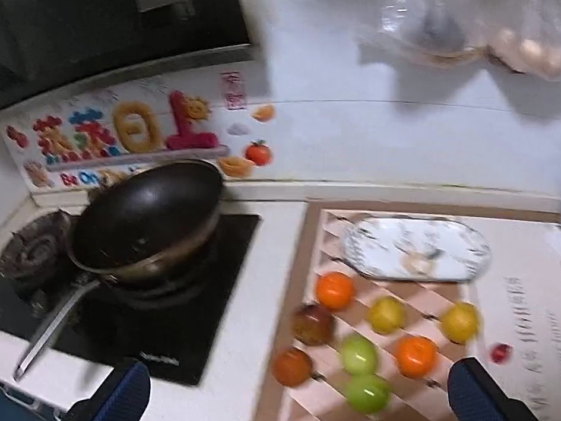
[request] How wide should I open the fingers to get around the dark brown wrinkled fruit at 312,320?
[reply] 6.1 cm
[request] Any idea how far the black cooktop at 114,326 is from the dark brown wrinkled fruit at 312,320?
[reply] 36.9 cm
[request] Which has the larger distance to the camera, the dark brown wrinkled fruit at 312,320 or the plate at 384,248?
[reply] the plate
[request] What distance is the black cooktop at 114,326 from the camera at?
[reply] 60.2 cm
